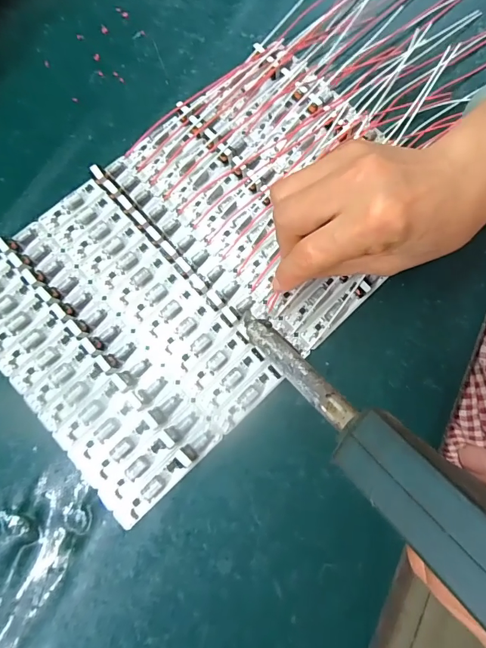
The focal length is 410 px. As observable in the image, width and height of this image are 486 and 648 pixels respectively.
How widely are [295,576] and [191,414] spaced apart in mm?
110

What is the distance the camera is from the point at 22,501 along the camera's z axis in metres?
0.27

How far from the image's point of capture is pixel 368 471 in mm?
154

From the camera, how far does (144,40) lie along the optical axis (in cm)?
31.2

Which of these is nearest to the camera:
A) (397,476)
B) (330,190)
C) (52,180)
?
(397,476)

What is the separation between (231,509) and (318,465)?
5.8 cm

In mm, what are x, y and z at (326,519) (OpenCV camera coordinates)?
(52, 115, 253)

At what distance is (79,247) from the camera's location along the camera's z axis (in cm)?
28.8

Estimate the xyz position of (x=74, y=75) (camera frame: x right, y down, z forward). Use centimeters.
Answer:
(-12.5, -18.9, 30.9)

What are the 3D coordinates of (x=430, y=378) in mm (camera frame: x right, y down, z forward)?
(123, 34, 260)

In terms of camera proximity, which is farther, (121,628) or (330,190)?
(121,628)

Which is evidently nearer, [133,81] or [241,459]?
[241,459]

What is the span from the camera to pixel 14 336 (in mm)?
283

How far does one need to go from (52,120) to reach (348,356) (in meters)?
0.27

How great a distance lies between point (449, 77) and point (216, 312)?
255 millimetres

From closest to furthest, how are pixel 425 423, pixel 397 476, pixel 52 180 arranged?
pixel 397 476 < pixel 425 423 < pixel 52 180

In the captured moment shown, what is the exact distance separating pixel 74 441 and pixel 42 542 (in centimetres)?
5.6

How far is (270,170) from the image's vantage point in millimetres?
285

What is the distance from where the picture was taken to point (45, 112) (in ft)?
1.00

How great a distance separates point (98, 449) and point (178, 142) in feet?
0.68

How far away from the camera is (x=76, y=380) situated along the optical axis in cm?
27.6

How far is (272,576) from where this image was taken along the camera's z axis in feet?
0.83

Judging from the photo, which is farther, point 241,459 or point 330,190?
point 241,459
